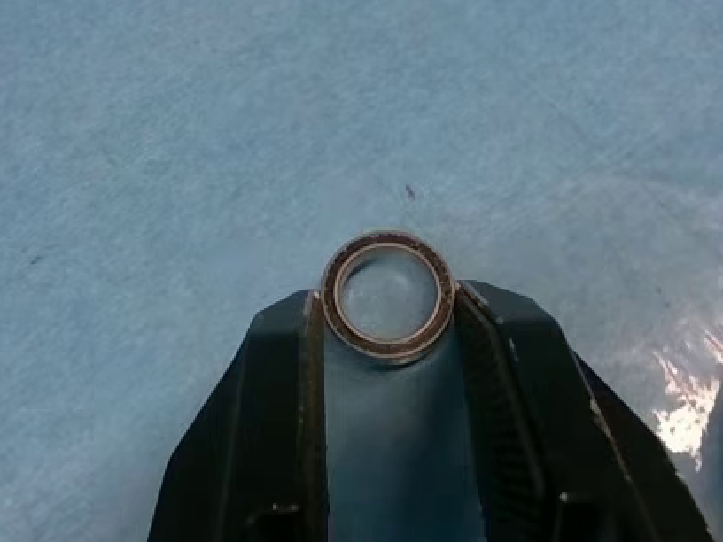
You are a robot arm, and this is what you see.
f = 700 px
### Estimate the camera's range to the spot at pixel (54, 316).
A) 6.9in B) 2.9in C) 4.4in
C)

### For this image, determine the depth of the spot at pixel (69, 278).
A) 4.5in B) 2.5in
A)

### What is the distance between the spot at pixel (151, 411) and the spot at pixel (241, 202), measured point to point?
A) 0.6in B) 1.0in C) 1.5in
C)

### Estimate the camera's range to the spot at pixel (417, 365).
A) 2.4in B) 4.2in
B)

